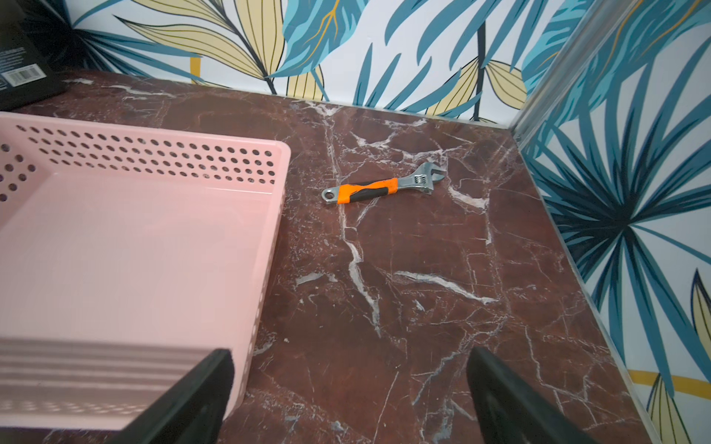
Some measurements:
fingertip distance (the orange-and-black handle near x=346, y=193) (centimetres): 27.6
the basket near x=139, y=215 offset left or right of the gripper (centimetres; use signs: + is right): -26.9
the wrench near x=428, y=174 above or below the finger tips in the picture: above
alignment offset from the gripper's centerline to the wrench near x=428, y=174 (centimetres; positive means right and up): (+12.3, -3.2)
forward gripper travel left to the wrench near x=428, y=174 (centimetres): 32.5
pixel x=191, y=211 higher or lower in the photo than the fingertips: higher
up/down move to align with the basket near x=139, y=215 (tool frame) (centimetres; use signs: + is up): -5.0
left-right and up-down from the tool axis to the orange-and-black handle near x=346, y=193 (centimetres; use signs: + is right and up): (-0.7, -4.2)
